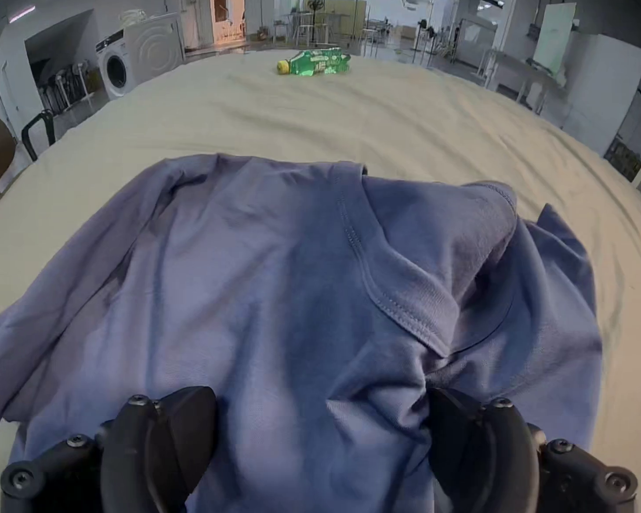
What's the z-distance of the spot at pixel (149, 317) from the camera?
about 11.3 cm

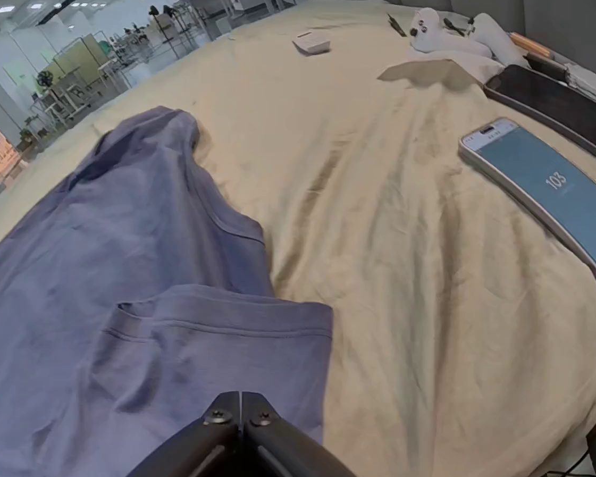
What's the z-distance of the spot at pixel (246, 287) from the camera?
about 18.6 cm

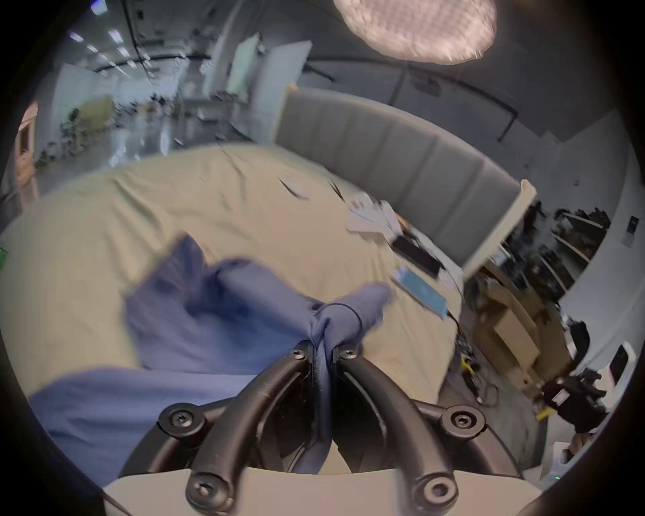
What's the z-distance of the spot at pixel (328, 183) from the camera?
about 67.1 cm

